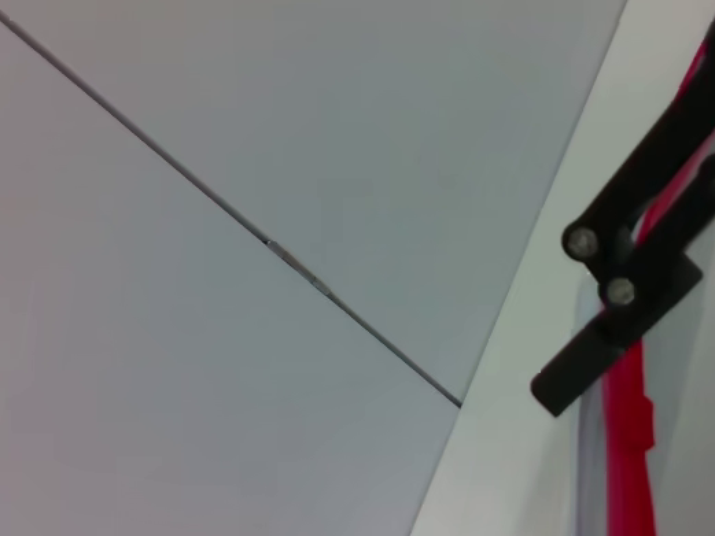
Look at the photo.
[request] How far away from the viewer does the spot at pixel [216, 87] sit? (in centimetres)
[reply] Roughly 37.4 cm from the viewpoint.
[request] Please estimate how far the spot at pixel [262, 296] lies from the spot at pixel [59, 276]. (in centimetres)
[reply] It comes to 9.7 cm.
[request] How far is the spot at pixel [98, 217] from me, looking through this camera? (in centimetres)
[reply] Around 34.0 cm.
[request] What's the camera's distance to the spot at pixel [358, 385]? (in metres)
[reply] Roughly 0.437 m.
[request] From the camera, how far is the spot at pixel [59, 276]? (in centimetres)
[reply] Looks like 33.1 cm.
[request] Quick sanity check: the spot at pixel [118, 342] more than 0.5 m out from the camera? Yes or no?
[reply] No
